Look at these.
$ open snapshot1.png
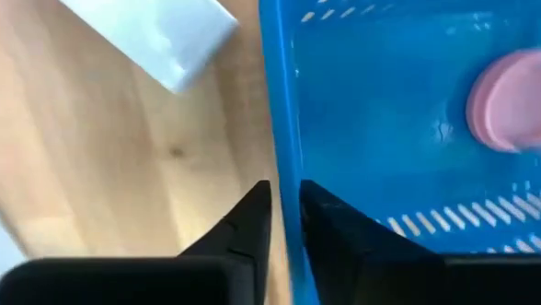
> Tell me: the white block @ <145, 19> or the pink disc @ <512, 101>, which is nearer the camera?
It looks like the white block is nearer.
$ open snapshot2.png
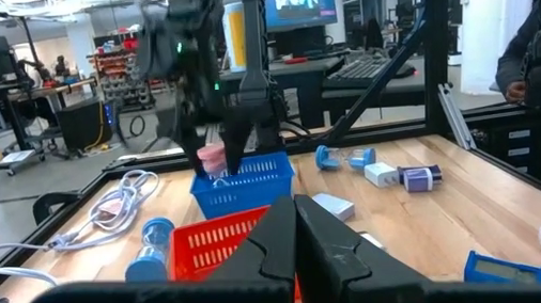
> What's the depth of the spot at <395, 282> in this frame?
Somewhere near 0.058 metres.
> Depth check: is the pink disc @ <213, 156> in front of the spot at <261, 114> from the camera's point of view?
yep
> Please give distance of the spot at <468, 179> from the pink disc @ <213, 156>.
My estimate is 0.395 metres.
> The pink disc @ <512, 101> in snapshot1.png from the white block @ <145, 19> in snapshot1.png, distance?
They're about 0.149 metres apart.
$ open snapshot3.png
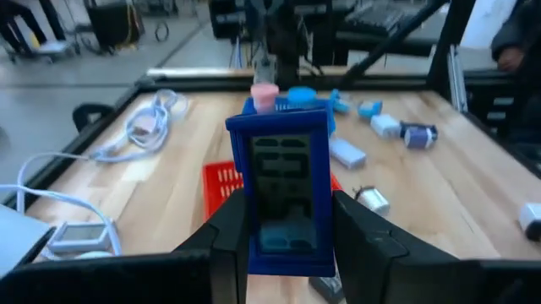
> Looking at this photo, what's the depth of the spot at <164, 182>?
0.403 metres from the camera.
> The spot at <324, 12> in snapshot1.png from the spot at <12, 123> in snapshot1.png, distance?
Estimated: 0.132 metres.
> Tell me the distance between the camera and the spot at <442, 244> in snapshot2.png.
It's about 0.397 metres away.
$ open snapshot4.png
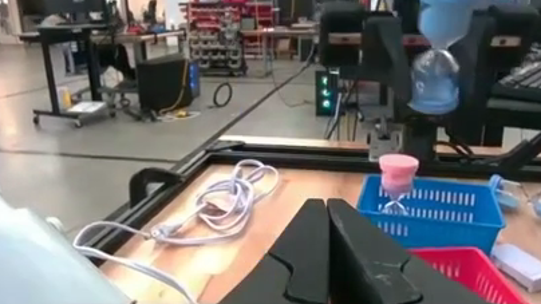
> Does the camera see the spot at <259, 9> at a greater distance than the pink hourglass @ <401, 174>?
yep
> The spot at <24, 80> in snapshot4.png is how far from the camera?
5.270 metres from the camera.
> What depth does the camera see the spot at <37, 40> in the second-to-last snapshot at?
Looks like 3.375 metres.
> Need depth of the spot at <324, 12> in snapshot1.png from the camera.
I'd say 0.110 metres.
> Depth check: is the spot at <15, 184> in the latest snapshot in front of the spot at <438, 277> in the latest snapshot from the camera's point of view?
nope
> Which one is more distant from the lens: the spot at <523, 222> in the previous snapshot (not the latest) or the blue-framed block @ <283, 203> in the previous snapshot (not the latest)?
The spot at <523, 222> in the previous snapshot (not the latest) is further.
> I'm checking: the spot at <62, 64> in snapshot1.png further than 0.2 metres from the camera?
nope
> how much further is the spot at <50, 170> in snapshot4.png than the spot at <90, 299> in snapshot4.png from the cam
Estimated 2.856 metres.
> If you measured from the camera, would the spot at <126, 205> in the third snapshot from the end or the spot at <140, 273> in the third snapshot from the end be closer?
That would be the spot at <140, 273> in the third snapshot from the end.
